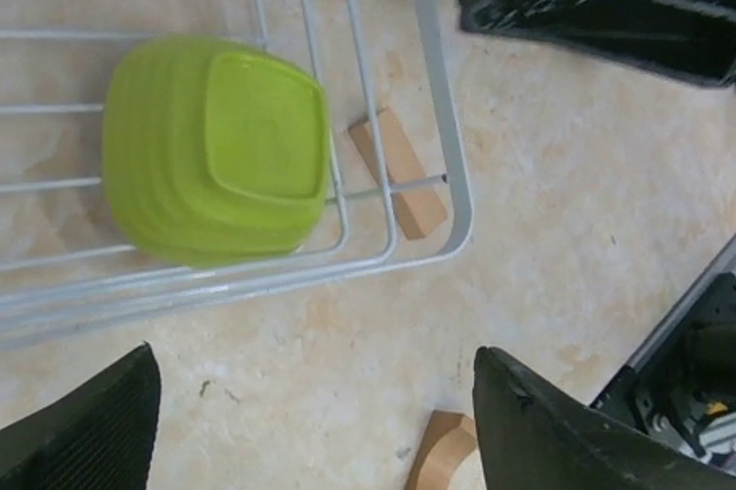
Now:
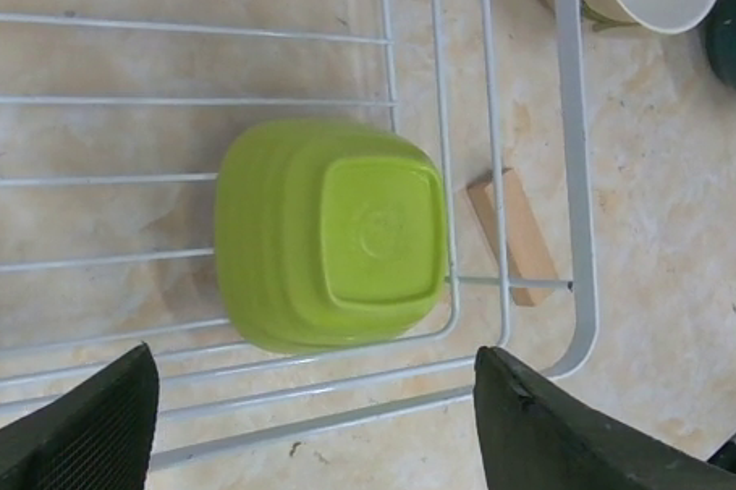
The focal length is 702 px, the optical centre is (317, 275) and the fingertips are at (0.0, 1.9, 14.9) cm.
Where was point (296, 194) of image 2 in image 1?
[181, 94]
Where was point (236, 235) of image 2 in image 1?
[124, 150]
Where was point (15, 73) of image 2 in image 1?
out of view
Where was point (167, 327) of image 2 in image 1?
[62, 255]
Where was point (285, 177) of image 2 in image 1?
[169, 81]
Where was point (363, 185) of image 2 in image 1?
[245, 81]
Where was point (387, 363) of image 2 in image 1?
[289, 298]
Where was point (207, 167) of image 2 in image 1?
[91, 100]
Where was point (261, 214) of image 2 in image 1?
[144, 127]
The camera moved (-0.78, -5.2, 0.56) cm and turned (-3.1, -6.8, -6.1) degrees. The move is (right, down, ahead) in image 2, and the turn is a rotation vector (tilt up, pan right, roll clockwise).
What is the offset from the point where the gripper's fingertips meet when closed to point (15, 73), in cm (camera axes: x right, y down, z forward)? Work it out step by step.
Match in image 1: out of view, so can't triangulate
Depth by eye ≈ 27.5 cm
Right of the camera = (x - centre x) * depth / focal length = (15 - 317) * 27.5 / 702 = -11.8 cm
Down from the camera = (y - centre y) * depth / focal length = (73 - 275) * 27.5 / 702 = -7.9 cm
Offset = (right, down, depth) - fingertips = (-11.8, -7.9, 27.5) - (0.0, 1.9, 14.9) = (-11.8, -9.8, 12.6) cm
Between the fingers? no
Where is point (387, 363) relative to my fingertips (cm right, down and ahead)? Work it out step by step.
Match in image 1: (289, 298)
Lens distortion: small
With the camera's turn undone = (289, 298) rotated by (3.1, 6.8, 6.1) degrees = (372, 261)
Parallax in y = 261 - 363 = -102 px
Pixels from centre = 261 - 275 = -14 px
Depth = (focal length * move down - pixels from centre * move ahead) / parallax = (702 * (-5.2) - (-14) * 0.56) / (-102) = (-3650.4 - (-7.84)) / (-102) = -3642.56 / (-102) = 35.7 cm
Right of the camera = (x - centre x) * depth / focal length = (387 - 317) * 35.7 / 702 = 3.6 cm
Down from the camera = (y - centre y) * depth / focal length = (363 - 275) * 35.7 / 702 = 4.5 cm
Offset = (right, down, depth) - fingertips = (3.6, 4.5, 35.7) - (0.0, 1.9, 14.9) = (3.6, 2.6, 20.8) cm
Between the fingers? no
